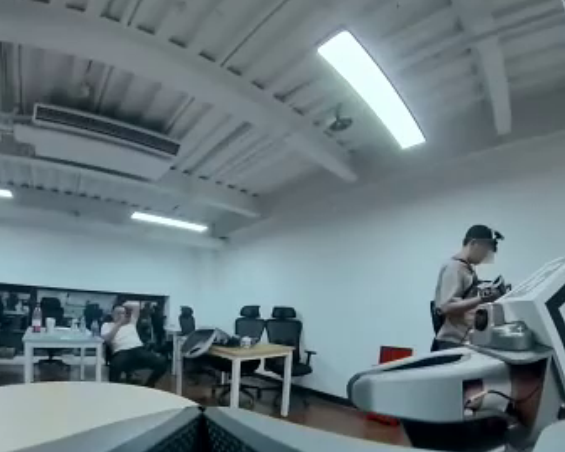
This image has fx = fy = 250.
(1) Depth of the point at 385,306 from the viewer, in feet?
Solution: 9.3 feet
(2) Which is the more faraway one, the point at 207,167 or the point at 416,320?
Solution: The point at 207,167
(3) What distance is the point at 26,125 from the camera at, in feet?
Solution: 4.9 feet
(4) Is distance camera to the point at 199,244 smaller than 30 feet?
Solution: Yep
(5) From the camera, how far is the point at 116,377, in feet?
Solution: 6.3 feet
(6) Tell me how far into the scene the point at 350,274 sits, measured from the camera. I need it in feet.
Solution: 10.6 feet
